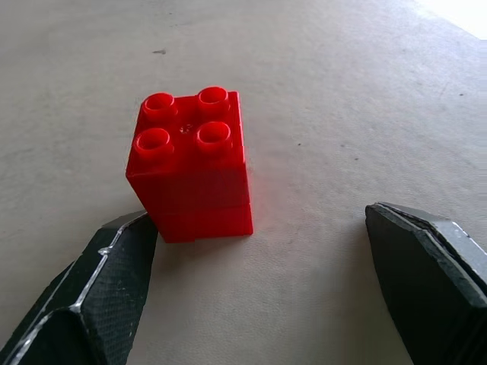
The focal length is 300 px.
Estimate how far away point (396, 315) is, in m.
0.077
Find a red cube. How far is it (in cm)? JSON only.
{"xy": [186, 171], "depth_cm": 7.8}
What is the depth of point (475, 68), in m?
0.144
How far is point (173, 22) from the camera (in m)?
0.200
